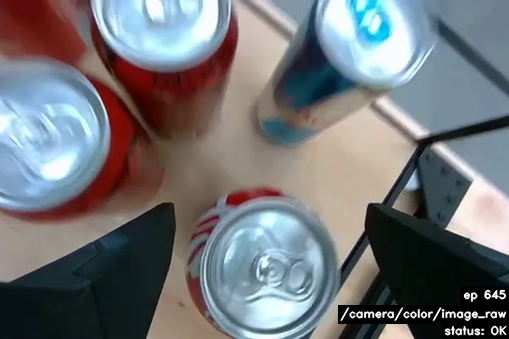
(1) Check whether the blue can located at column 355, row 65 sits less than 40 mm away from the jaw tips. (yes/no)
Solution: No.
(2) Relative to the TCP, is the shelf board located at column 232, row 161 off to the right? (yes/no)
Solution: No.
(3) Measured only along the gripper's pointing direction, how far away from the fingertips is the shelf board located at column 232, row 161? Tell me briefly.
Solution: About 133 mm.
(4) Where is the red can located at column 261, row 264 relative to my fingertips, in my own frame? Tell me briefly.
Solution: 6 mm to the left, 18 mm down and 2 mm back.
